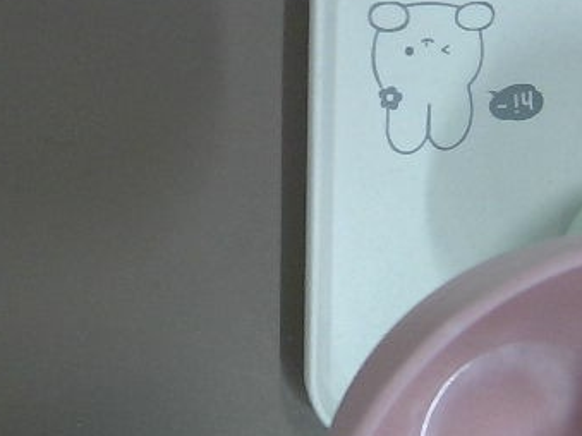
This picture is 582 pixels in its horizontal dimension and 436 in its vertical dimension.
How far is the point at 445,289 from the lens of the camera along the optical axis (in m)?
0.19

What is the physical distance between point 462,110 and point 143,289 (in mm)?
158

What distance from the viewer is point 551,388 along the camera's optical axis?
22.1 centimetres

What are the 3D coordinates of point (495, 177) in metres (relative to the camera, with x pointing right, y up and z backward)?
(0.093, 0.019, -0.368)

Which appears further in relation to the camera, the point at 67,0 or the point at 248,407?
the point at 248,407

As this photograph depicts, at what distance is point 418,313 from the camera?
18.9cm

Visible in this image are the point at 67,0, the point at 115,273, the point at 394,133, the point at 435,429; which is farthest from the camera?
the point at 394,133

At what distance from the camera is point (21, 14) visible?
10.83 inches

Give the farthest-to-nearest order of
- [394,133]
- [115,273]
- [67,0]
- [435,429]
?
1. [394,133]
2. [115,273]
3. [67,0]
4. [435,429]

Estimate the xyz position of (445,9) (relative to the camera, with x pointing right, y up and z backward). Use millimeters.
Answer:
(66, 89, -339)

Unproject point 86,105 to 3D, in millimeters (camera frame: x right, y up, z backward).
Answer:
(-76, 42, -291)

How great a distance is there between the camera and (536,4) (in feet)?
1.17

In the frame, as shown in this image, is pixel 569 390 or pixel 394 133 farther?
pixel 394 133

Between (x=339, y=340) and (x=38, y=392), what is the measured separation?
127mm

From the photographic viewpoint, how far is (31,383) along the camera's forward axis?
0.31m

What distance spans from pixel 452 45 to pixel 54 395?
8.60 inches

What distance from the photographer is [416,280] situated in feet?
1.19

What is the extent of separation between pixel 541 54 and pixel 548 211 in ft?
0.24

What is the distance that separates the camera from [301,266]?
341 millimetres

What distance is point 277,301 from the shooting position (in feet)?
1.12

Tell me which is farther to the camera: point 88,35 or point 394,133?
point 394,133

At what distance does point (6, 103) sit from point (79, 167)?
0.04 meters

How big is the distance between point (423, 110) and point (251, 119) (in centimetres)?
7.8
